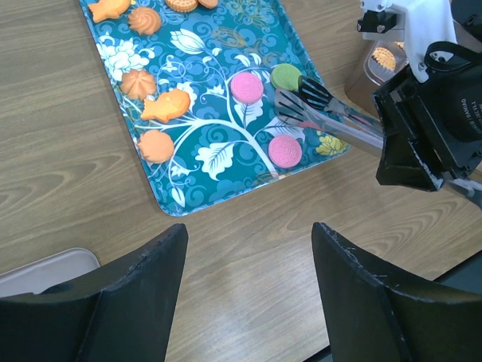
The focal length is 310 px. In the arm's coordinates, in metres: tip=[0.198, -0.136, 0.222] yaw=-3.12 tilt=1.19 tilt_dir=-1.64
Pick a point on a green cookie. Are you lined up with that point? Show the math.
Green cookie: pixel (285, 75)
Going straight down, the gripper lands at: (212, 264)
Error right in the picture ~ 0.092 m
Error up in the picture ~ 0.254 m
Picture right, in the arm's axes = (cos(yaw), sin(yaw)) = (cos(-3.12), sin(-3.12)) = (-1.000, -0.022)
Picture up, in the arm's axes = (-sin(yaw), cos(yaw)) = (0.022, -1.000)
Move = error right * picture right + error up * picture up = 0.092 * (-1.000, -0.022) + 0.254 * (0.022, -1.000) = (-0.086, -0.256) m
Goal = tip + move = (0.198, -0.136) + (-0.086, -0.256) = (0.112, -0.392) m
Distance to move = sqrt((-0.086)**2 + (-0.256)**2) = 0.270 m
Lined up (within 0.02 m)? 0.270 >= 0.02, so no
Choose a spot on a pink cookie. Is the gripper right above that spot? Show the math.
Pink cookie: pixel (246, 87)
Going straight down, the gripper lands at: (212, 264)
Error right in the picture ~ 0.037 m
Error up in the picture ~ 0.228 m
Picture right, in the arm's axes = (cos(yaw), sin(yaw)) = (cos(-3.12), sin(-3.12)) = (-1.000, -0.022)
Picture up, in the arm's axes = (-sin(yaw), cos(yaw)) = (0.022, -1.000)
Move = error right * picture right + error up * picture up = 0.037 * (-1.000, -0.022) + 0.228 * (0.022, -1.000) = (-0.032, -0.229) m
Goal = tip + move = (0.198, -0.136) + (-0.032, -0.229) = (0.166, -0.365) m
Distance to move = sqrt((-0.032)**2 + (-0.229)**2) = 0.231 m
Lined up (within 0.02 m)? 0.231 >= 0.02, so no
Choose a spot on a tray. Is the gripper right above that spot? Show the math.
Tray: pixel (198, 49)
Going straight down, the gripper lands at: (212, 264)
Error right in the picture ~ -0.027 m
Error up in the picture ~ 0.281 m
Picture right, in the arm's axes = (cos(yaw), sin(yaw)) = (cos(-3.12), sin(-3.12)) = (-1.000, -0.022)
Picture up, in the arm's axes = (-sin(yaw), cos(yaw)) = (0.022, -1.000)
Move = error right * picture right + error up * picture up = -0.027 * (-1.000, -0.022) + 0.281 * (0.022, -1.000) = (0.033, -0.280) m
Goal = tip + move = (0.198, -0.136) + (0.033, -0.280) = (0.231, -0.416) m
Distance to move = sqrt(0.033**2 + (-0.280)**2) = 0.282 m
Lined up (within 0.02 m)? 0.282 >= 0.02, so no
